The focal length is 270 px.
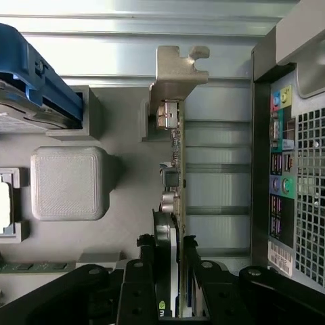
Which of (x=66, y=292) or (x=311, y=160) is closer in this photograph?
(x=66, y=292)

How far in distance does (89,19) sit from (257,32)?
157 mm

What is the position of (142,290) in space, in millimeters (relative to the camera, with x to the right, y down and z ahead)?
(-7, 42, 86)

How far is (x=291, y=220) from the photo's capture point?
8.08 inches

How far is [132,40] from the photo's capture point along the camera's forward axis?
247 millimetres

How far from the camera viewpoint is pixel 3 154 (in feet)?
0.759

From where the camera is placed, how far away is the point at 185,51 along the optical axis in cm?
25.0

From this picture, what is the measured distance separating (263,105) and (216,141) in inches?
1.97

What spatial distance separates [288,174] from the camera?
208mm

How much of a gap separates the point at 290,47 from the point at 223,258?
183 millimetres

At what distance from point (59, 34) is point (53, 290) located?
23.3 cm

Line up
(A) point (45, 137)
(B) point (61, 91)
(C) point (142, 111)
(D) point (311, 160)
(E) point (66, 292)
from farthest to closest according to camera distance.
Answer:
(A) point (45, 137) > (C) point (142, 111) > (D) point (311, 160) > (B) point (61, 91) > (E) point (66, 292)

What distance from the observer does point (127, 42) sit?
247 mm

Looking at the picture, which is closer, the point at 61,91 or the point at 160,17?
the point at 61,91

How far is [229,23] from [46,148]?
0.224 m

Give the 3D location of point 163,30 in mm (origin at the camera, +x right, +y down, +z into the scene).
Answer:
(1, -123, 249)

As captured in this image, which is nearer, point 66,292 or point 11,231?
point 66,292

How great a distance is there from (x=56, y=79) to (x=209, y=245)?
194mm

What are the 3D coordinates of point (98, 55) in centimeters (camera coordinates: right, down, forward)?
(-5.9, -9.9, 24.5)

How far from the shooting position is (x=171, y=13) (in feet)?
0.817

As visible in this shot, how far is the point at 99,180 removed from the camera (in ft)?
0.331

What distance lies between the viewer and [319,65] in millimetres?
194

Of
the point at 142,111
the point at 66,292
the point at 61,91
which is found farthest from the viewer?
the point at 142,111
